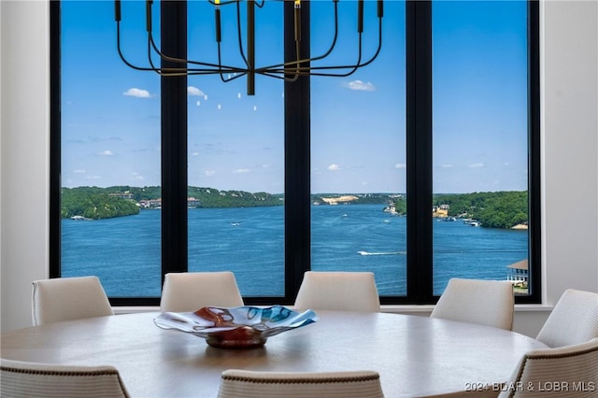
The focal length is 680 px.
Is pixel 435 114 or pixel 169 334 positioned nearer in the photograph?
pixel 169 334

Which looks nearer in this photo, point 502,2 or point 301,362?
point 301,362

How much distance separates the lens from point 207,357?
8.01ft

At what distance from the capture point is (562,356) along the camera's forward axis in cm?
186

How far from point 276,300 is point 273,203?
0.68m

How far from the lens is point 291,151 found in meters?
4.80

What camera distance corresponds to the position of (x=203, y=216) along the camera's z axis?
15.8 feet

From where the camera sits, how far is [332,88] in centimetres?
486

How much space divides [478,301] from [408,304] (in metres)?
1.28

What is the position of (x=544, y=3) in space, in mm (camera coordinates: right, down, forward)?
(1679, -1340, 4684)

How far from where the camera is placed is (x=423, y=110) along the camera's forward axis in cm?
480

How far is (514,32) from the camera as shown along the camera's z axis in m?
4.84

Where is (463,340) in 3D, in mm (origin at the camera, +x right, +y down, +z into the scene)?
(658, 565, 2732)

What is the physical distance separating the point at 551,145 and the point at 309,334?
2.61 metres

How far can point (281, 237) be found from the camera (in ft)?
15.9

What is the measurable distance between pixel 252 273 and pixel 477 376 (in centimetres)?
283

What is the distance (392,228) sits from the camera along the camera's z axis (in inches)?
191

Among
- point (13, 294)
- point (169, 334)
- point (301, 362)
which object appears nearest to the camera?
point (301, 362)

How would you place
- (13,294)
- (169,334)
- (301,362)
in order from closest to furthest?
1. (301,362)
2. (169,334)
3. (13,294)

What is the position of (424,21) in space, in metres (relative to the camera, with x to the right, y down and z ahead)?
(0.88, -1.24, 4.80)

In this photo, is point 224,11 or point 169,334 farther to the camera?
point 224,11

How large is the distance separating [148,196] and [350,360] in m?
2.77

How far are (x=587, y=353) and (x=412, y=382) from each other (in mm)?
502
